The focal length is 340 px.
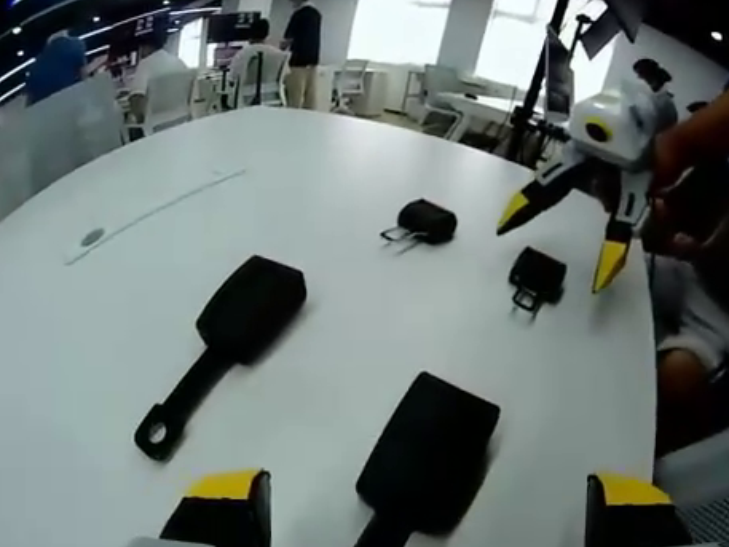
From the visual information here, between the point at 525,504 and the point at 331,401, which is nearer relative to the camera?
the point at 525,504

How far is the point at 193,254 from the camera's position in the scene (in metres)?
0.302

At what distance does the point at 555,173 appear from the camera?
28.4 centimetres

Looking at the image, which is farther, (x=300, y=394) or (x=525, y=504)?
(x=300, y=394)

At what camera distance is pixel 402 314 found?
24.9 cm

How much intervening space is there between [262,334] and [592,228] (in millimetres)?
477

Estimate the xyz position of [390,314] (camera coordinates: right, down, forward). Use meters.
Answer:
(0.019, 0.031, 0.248)

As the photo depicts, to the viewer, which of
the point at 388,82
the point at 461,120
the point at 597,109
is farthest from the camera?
the point at 388,82

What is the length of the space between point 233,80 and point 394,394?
296.5 cm

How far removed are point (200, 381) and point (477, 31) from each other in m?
4.646

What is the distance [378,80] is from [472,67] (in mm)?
1279

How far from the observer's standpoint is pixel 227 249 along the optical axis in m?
0.308

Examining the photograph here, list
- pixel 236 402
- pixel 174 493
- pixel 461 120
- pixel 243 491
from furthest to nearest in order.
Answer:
pixel 461 120
pixel 236 402
pixel 174 493
pixel 243 491

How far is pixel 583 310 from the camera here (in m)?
0.268

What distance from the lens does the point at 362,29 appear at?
413.9 centimetres

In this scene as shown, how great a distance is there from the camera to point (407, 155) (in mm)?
578

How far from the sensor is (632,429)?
164 millimetres

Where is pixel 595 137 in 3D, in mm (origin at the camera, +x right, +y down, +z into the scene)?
(197, -130, 231)

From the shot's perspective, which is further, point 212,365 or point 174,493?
point 212,365

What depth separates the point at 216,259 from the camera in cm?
29.6

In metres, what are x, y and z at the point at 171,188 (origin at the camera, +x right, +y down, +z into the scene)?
(-0.289, -0.130, 0.432)

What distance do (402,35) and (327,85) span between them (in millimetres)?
1577
